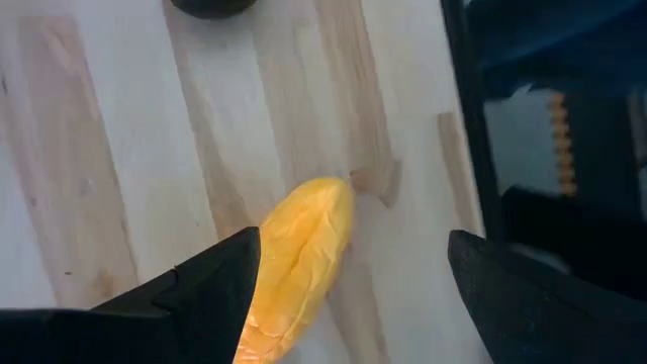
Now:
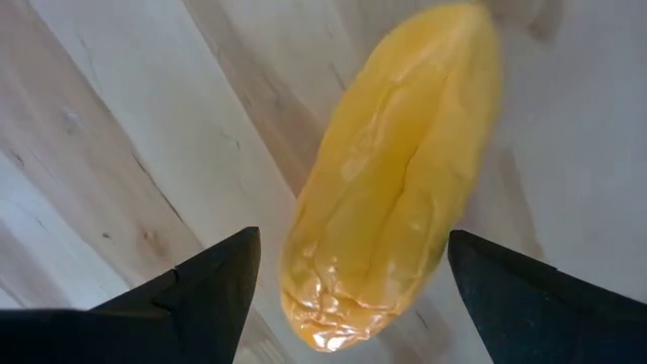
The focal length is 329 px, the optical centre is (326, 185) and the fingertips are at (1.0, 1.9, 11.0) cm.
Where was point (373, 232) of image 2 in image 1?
[277, 284]
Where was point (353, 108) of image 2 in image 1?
[277, 216]
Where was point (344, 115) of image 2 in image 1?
[271, 219]
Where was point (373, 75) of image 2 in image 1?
[288, 204]
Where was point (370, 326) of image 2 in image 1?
[266, 351]
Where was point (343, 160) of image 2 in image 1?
[267, 245]
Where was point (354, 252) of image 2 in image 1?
[264, 295]
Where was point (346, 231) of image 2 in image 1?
[261, 281]
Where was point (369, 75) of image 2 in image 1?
[286, 204]
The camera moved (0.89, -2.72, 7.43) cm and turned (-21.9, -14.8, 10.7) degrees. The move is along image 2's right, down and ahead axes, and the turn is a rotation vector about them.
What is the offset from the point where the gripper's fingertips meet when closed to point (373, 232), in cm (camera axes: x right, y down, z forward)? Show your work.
In image 1: (277, 284)
Lens distortion: small
With the camera's turn undone = (277, 284) rotated by (21.9, 14.8, -10.7) degrees = (370, 154)
Shift in y = 154 − 232 = -78 px
Pixels from centre = 154 − 185 = -31 px
Depth = (focal length × move down − pixels from centre × move ahead) ÷ shift = (329 × (-2.72) − (-31) × 7.43) ÷ (-78) = (-894.88 − (-230.33)) ÷ (-78) = -664.55 ÷ (-78) = 8.5 cm
Right of the camera = (x − centre x) × depth ÷ focal length = (373 − 326) × 8.5 ÷ 329 = 1.2 cm
Down from the camera = (y − centre y) × depth ÷ focal length = (232 − 185) × 8.5 ÷ 329 = 1.2 cm
Offset = (right, down, depth) − fingertips = (1.2, 1.2, 8.5) − (1.0, 1.9, 11.0) = (0.2, -0.7, -2.5) cm
Between the fingers? maybe
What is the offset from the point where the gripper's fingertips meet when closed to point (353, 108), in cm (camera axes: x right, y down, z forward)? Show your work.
In image 1: (277, 216)
Lens distortion: small, but the point shifts too little to triangulate reliably
Depth ≈ 9.6 cm
Right of the camera = (x − centre x) × depth ÷ focal length = (353 − 326) × 9.6 ÷ 329 = 0.8 cm
Down from the camera = (y − centre y) × depth ÷ focal length = (108 − 185) × 9.6 ÷ 329 = -2.2 cm
Offset = (right, down, depth) − fingertips = (0.8, -2.2, 9.6) − (1.0, 1.9, 11.0) = (-0.2, -4.1, -1.4) cm
Between the fingers? no
